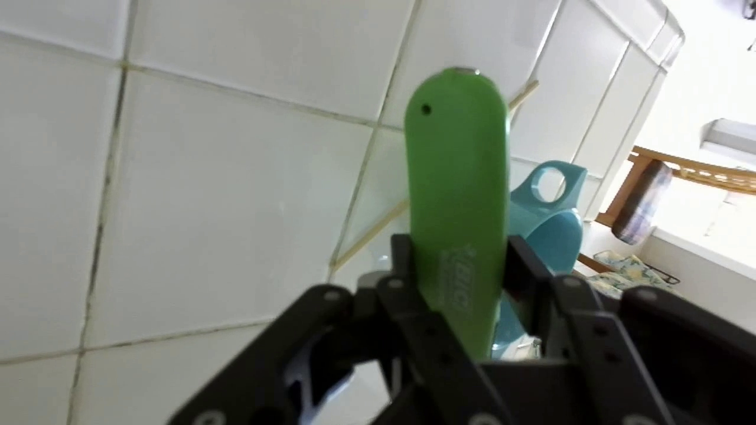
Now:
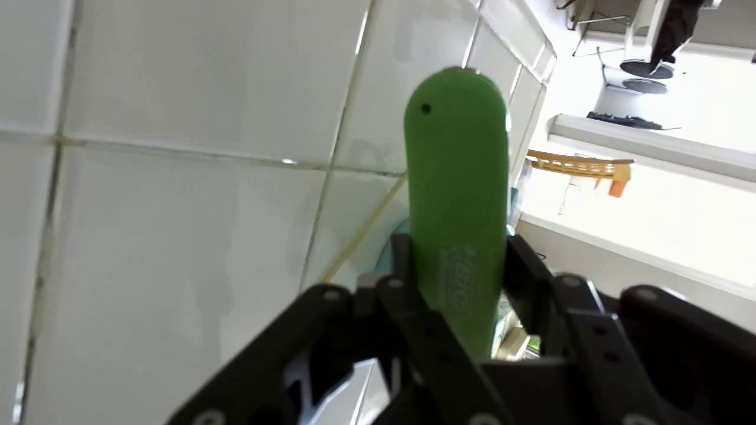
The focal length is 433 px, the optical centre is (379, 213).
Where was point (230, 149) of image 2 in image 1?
[274, 92]
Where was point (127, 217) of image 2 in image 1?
[178, 139]
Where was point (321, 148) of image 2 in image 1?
[369, 103]
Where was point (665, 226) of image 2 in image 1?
out of view
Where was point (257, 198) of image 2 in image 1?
[300, 142]
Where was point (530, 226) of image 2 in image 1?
[664, 245]
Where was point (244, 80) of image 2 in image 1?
[290, 29]
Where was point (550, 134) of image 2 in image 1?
[705, 141]
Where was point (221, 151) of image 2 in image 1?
[266, 93]
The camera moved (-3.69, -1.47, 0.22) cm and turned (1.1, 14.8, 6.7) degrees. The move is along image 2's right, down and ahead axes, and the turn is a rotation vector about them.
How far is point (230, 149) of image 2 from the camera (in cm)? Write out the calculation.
In image 1: (274, 92)
Lens distortion: small
Corrected for the turn = (274, 92) rotated by (-1.1, -14.8, -6.7) degrees = (131, 110)
Disparity in x = 131 - 230 = -99 px
Pixels from centre = 131 - 379 = -248 px
Depth = (focal length × move right - pixels from centre × move ahead) / disparity = (433 × (-3.69) - (-248) × 0.22) / (-99) = (-1597.77 - (-54.56)) / (-99) = -1543.21 / (-99) = 15.6 cm
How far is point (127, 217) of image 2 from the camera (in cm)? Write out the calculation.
In image 1: (178, 139)
Lens distortion: small
Corrected for the turn = (178, 139) rotated by (-1.1, -14.8, -6.7) degrees = (12, 170)
Disparity in x = 12 - 127 = -115 px
Pixels from centre = 12 - 379 = -367 px
Depth = (focal length × move right - pixels from centre × move ahead) / disparity = (433 × (-3.69) - (-367) × 0.22) / (-115) = (-1597.77 - (-80.74)) / (-115) = -1517.03 / (-115) = 13.2 cm
